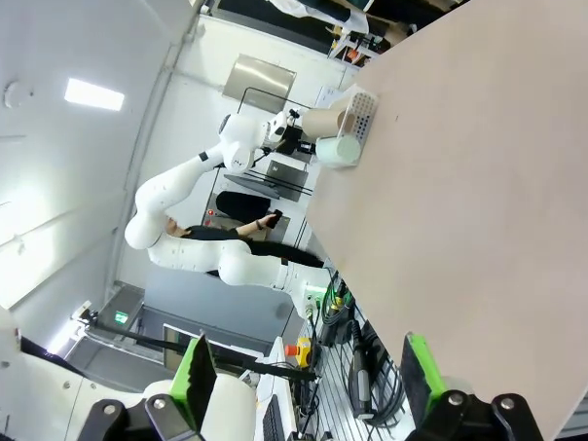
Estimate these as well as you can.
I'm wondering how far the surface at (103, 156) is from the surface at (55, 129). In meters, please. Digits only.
0.96
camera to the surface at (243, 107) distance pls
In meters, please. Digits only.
4.22
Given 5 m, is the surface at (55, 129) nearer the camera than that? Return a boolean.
True
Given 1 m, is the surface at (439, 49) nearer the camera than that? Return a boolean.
True
